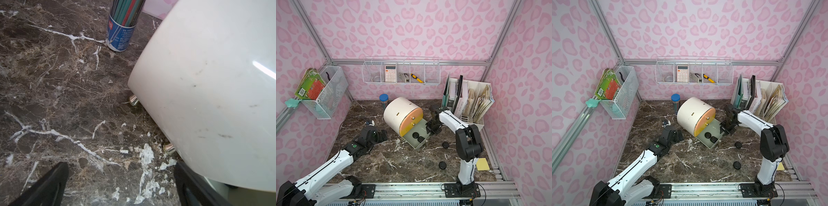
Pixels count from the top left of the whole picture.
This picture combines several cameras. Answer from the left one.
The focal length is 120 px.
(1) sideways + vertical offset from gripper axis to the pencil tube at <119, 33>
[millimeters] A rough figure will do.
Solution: left: 3 mm, then up: 101 mm
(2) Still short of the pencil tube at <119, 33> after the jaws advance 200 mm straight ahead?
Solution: yes
